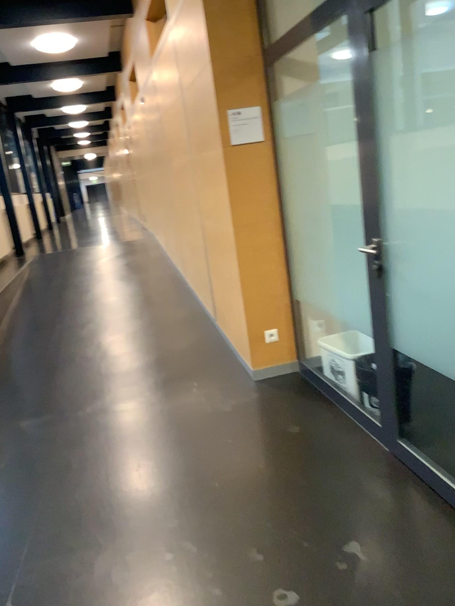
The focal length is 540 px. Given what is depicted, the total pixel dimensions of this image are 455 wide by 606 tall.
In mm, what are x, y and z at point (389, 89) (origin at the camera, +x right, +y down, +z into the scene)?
(622, -823, 2088)

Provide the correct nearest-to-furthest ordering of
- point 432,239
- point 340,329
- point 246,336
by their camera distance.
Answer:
point 432,239
point 340,329
point 246,336

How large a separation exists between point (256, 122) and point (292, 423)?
1830 mm

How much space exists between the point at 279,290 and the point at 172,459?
1.36 meters

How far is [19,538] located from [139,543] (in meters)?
0.56

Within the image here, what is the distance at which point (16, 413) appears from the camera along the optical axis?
144 inches

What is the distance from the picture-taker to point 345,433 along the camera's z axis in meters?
2.85

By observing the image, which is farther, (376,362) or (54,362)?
(54,362)

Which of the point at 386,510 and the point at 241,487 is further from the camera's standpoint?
the point at 241,487

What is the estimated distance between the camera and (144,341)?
4701mm

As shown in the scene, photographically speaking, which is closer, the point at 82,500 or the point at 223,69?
the point at 82,500

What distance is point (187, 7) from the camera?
3476mm

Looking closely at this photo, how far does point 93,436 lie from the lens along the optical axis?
125 inches

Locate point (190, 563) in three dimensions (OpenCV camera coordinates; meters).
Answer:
(-0.14, 0.98, 2.04)

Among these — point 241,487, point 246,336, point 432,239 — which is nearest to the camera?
point 432,239

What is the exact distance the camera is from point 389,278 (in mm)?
2343

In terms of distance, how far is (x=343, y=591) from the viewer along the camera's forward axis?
71.6 inches

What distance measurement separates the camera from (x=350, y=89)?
2315 mm

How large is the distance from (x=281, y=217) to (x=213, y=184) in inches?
23.4

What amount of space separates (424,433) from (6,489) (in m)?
2.12

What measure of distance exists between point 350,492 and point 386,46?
256 cm

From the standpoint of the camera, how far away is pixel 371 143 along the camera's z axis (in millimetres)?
2265

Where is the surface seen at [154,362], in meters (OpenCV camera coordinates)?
(-0.57, 0.46, 4.25)
